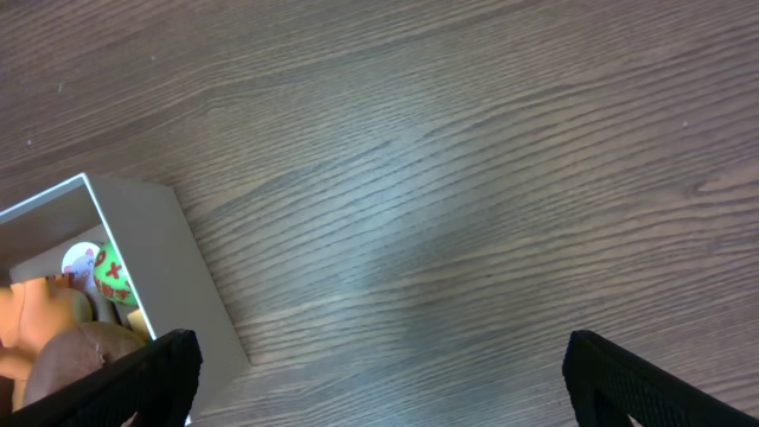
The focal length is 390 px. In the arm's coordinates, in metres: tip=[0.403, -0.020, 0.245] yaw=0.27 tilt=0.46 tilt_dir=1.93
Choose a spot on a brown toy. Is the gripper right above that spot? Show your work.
Brown toy: pixel (43, 307)
Spot straight below the gripper: (389, 260)
Error right in the picture ≈ -0.273 m
Error up in the picture ≈ -0.035 m
Picture right, in the arm's axes = (cos(yaw), sin(yaw)) = (cos(0.27), sin(0.27)) = (0.964, 0.267)
Picture up, in the arm's axes = (-sin(yaw), cos(yaw)) = (-0.267, 0.964)
Move = error right × picture right + error up × picture up = -0.273 × (0.964, 0.267) + (-0.035) × (-0.267, 0.964) = (-0.254, -0.107) m
New position = tip + move = (0.403, -0.020) + (-0.254, -0.107) = (0.149, -0.127) m
Length of the move = √((-0.254)² + (-0.107)²) = 0.276 m
Lined up (within 0.02 m)? 0.276 ≥ 0.02, so no
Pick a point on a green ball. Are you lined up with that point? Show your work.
Green ball: pixel (109, 274)
Spot straight below the gripper: (389, 260)
Error right in the picture ≈ -0.217 m
Error up in the picture ≈ -0.008 m
Picture right, in the arm's axes = (cos(yaw), sin(yaw)) = (cos(0.27), sin(0.27)) = (0.964, 0.267)
Picture up, in the arm's axes = (-sin(yaw), cos(yaw)) = (-0.267, 0.964)
Move = error right × picture right + error up × picture up = -0.217 × (0.964, 0.267) + (-0.008) × (-0.267, 0.964) = (-0.207, -0.066) m
New position = tip + move = (0.403, -0.020) + (-0.207, -0.066) = (0.196, -0.086) m
Length of the move = √((-0.207)² + (-0.066)²) = 0.217 m
Lined up (within 0.02 m)? 0.217 ≥ 0.02, so no
